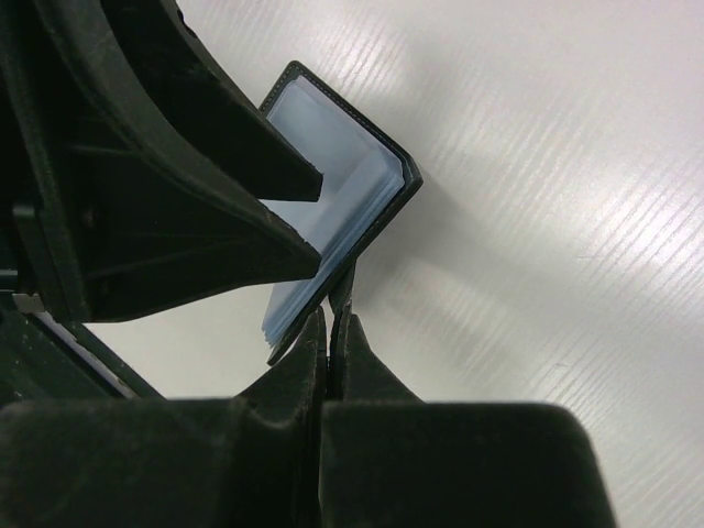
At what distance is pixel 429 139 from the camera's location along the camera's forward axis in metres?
0.220

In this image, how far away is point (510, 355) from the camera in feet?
0.729

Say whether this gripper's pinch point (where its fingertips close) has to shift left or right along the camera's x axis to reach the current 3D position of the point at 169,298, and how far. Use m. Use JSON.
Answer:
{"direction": "left", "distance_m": 0.054}

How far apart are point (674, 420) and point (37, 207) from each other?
0.263 m

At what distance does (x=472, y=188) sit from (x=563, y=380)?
107mm

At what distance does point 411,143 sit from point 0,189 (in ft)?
0.568

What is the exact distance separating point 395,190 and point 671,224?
131mm

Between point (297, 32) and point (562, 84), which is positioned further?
point (297, 32)

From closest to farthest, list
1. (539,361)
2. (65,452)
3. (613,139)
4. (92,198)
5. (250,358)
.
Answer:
(65,452)
(92,198)
(613,139)
(539,361)
(250,358)

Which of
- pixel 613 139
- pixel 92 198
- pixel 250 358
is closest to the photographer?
pixel 92 198

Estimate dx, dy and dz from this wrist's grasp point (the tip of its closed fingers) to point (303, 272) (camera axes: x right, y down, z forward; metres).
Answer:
(-0.014, -0.017, 0.015)

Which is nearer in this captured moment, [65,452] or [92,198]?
[65,452]

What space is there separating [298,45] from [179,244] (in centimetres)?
15.7

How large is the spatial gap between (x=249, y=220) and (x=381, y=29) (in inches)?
5.72

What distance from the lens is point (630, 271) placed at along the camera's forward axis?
0.199 m

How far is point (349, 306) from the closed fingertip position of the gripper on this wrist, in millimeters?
9

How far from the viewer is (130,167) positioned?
10.8 centimetres

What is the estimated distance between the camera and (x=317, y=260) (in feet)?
0.535

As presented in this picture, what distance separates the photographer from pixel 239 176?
0.175 metres

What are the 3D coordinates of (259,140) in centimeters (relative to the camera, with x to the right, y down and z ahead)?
(-3.7, -4.8, 16.5)

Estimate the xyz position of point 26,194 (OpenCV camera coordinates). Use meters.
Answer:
(-0.078, -0.017, 0.101)

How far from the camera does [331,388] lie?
0.284ft

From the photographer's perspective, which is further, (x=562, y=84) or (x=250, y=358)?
(x=250, y=358)

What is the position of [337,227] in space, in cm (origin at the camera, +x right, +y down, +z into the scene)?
(-0.7, -1.6, 17.6)

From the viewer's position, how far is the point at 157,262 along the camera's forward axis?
130 millimetres

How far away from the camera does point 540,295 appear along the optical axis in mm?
213

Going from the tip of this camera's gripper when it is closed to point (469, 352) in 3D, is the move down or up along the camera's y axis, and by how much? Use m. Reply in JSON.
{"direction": "down", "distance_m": 0.026}
